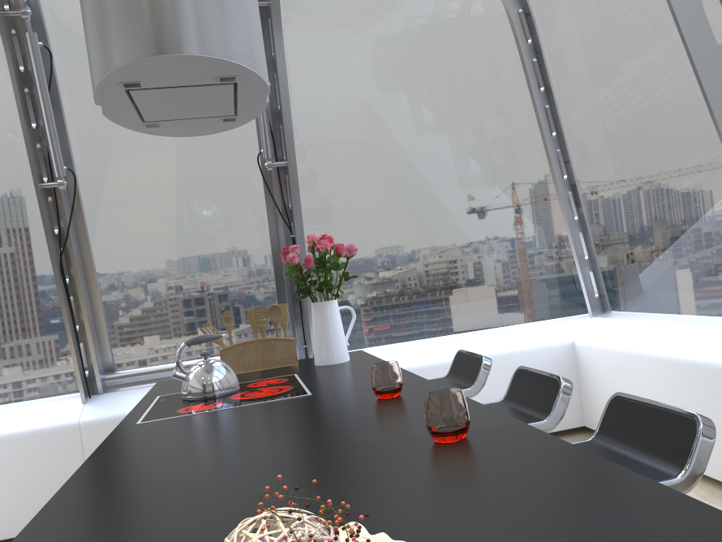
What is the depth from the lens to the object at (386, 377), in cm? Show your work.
Edges: (386, 360), (386, 398)
Physical span across the line of sight ~ 11.5 cm
Apparent span = 398 - 360 = 38 px
Focal length ~ 720 px
Depth = focal length * physical span / apparent span = 720 * 11.5 / 38 = 217.9 cm
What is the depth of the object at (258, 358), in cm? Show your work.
Edges: (220, 358), (296, 346)
Physical span across the line of sight ~ 36.6 cm
Apparent span = sqrt((296 - 220)**2 + (358 - 346)**2) = 77 px
Depth = focal length * physical span / apparent span = 720 * 36.6 / 77 = 342.2 cm
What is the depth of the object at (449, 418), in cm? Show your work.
Edges: (447, 388), (447, 443)
Physical span across the line of sight ~ 11.7 cm
Apparent span = 443 - 388 = 55 px
Depth = focal length * physical span / apparent span = 720 * 11.7 / 55 = 153.2 cm
